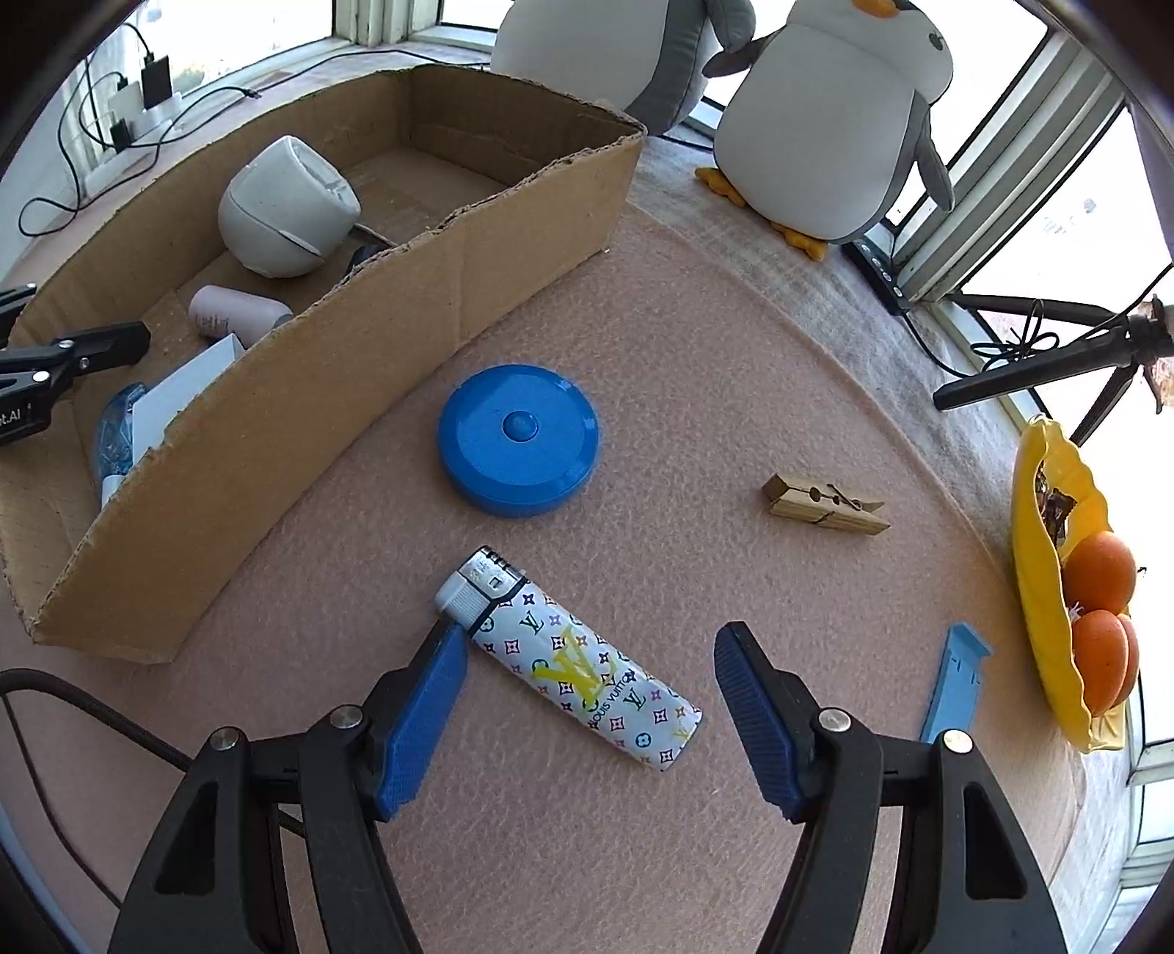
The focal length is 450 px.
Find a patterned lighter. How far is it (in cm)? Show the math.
Pixel: (573, 668)
Endpoints: (541, 696), (592, 630)
Span in the image = sqrt((592 - 541)^2 + (696 - 630)^2) = 83 px
Physical span ≈ 2.3 cm
Distance = focal length * physical span / span in the image = 450 * 2.3 / 83 = 12.5 cm
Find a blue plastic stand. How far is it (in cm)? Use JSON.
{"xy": [954, 683], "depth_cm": 14.8}
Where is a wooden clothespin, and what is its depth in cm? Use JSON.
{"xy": [822, 503], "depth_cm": 15.2}
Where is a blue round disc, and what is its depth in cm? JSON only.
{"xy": [518, 441], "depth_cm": 13.2}
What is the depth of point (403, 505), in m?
0.131
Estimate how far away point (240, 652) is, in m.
0.103
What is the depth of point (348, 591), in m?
0.119
